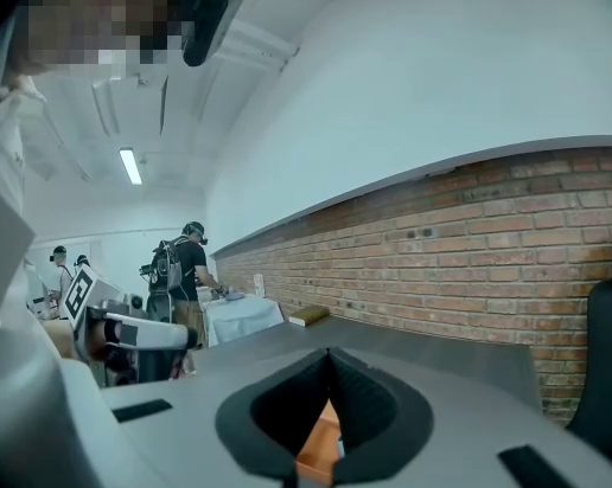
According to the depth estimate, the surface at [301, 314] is 101.9 centimetres from the camera.
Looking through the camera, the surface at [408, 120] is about 52.3 centimetres away.
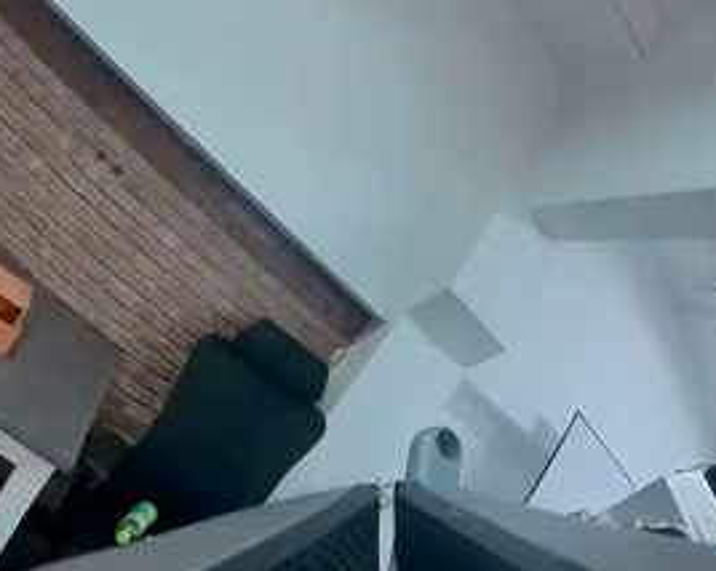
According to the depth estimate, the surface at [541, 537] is 7.0 centimetres from the camera.
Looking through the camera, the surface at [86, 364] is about 88.6 centimetres away.
